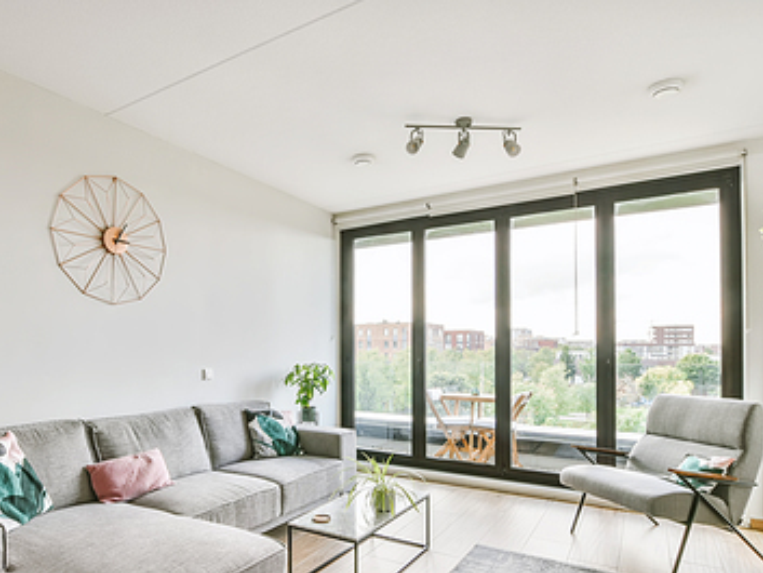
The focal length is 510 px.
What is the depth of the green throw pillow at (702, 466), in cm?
295.7
